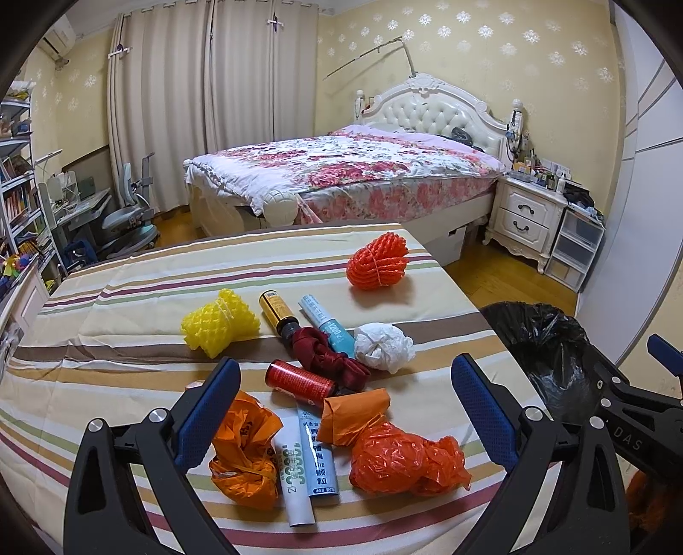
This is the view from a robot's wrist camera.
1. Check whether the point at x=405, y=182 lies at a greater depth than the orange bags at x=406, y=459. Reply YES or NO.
YES
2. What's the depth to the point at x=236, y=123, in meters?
2.279 m
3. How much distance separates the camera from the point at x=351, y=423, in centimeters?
15.7 cm
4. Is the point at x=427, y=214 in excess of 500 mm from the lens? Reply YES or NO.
YES
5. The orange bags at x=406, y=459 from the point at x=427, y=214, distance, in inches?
45.2 in
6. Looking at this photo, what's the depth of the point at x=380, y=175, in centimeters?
87.1 cm
